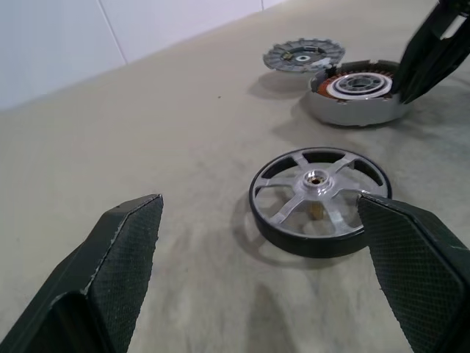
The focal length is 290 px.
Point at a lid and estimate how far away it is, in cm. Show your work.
Position in the image: (302, 55)
Opposite edges: (264, 55), (343, 55)
Apparent size = 343 - 264 = 79 px
Physical size ≈ 9.0 cm
Depth = focal length * physical size / apparent size = 290 * 9.0 / 79 = 33.0 cm
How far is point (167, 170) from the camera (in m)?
0.274
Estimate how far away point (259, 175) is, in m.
0.197
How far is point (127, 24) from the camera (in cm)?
60.7
